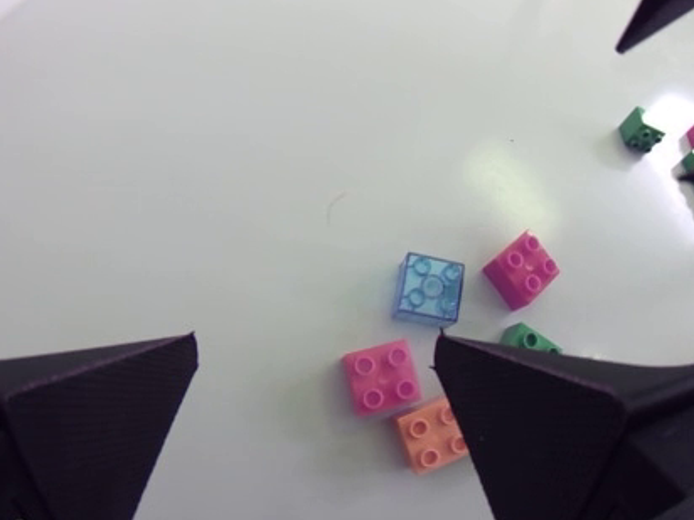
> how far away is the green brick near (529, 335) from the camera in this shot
It's about 17.9 centimetres away.
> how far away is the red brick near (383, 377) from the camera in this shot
It's about 17.2 centimetres away.
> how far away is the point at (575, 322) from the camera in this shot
It's about 20.3 centimetres away.
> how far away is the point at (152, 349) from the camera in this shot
It's about 8.3 centimetres away.
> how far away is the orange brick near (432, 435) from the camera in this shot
It's about 16.4 centimetres away.
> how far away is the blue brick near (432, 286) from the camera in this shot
It's about 18.8 centimetres away.
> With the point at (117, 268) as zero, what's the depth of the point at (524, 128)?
The point at (524, 128) sits 4.5 centimetres further back.
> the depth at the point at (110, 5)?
About 28.7 centimetres from the camera.
